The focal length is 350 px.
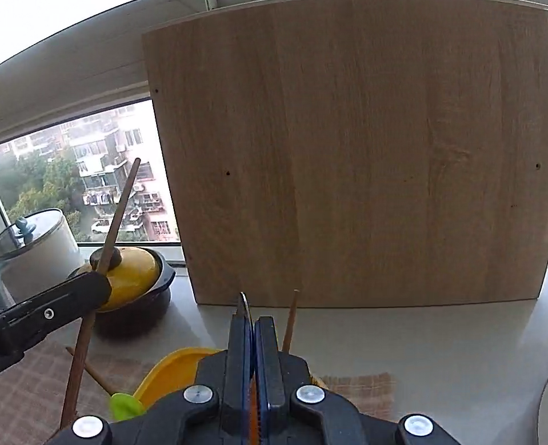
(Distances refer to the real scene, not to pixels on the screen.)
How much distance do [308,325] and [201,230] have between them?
0.20 m

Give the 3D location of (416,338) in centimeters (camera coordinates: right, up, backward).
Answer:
(19.1, -15.1, -42.0)

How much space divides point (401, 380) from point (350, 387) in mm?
63

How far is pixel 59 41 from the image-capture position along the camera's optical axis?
1.410ft

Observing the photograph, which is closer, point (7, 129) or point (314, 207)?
point (314, 207)

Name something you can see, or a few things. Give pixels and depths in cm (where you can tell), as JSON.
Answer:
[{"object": "wooden board", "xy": [356, 155], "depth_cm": 40.4}, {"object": "chopstick", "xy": [119, 212]}, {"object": "green-ended utensil", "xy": [125, 405], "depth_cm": 22.0}]

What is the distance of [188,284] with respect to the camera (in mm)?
586

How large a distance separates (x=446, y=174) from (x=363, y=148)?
0.356 ft

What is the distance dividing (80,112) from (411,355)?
622mm

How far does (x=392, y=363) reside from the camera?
393 mm

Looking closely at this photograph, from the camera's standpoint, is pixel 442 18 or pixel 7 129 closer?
pixel 442 18

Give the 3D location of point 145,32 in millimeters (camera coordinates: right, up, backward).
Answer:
(-169, 262, -404)

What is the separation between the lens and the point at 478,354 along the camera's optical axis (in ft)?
1.22

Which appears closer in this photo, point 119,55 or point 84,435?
point 84,435

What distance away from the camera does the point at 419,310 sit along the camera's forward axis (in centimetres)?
46.3

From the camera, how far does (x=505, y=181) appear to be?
0.38m

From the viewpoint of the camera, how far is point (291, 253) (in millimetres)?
471

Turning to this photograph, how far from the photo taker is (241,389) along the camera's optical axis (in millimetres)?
80
